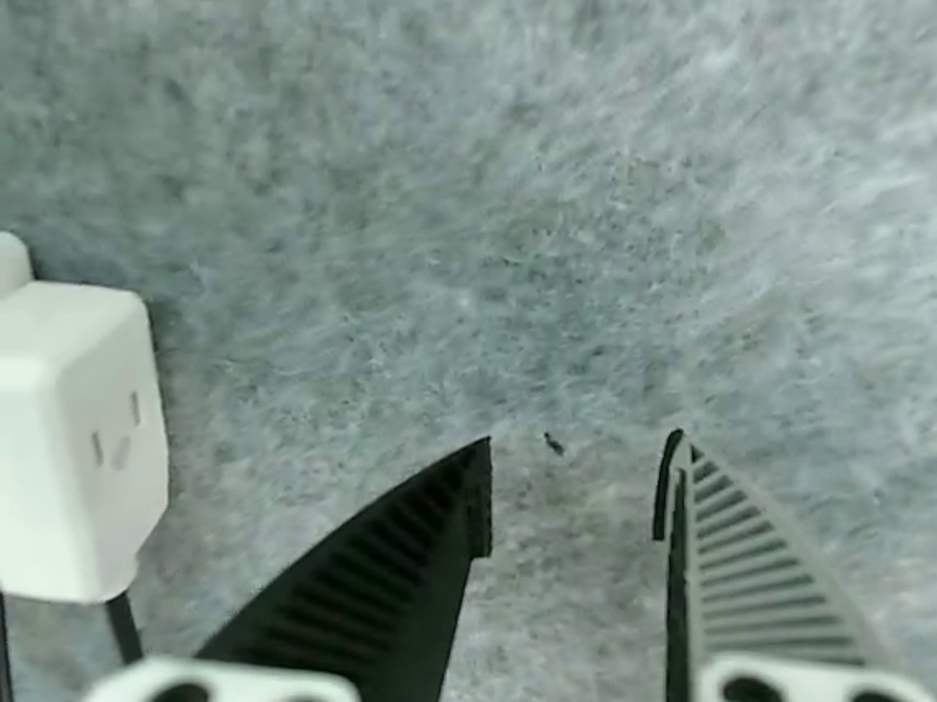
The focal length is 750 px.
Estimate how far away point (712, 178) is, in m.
0.115
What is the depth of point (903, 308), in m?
0.122
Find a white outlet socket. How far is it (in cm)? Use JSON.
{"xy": [74, 434], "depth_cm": 11.0}
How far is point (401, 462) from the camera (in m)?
0.138
